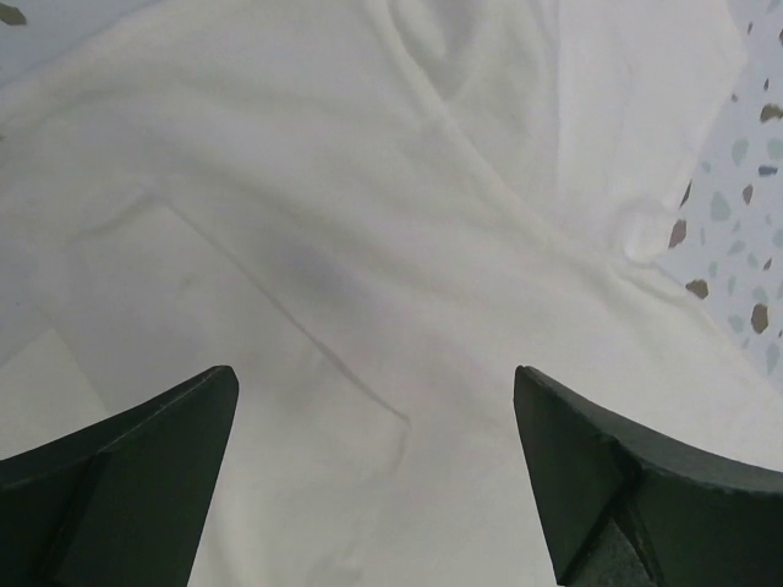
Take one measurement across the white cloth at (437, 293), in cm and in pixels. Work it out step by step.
Physical size ≈ 33.5 cm
Edges: (31, 293), (685, 293)
Size in the image = 685 − 31 = 654 px
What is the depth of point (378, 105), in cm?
21.3
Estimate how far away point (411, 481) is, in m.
0.253
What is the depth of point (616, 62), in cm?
24.7
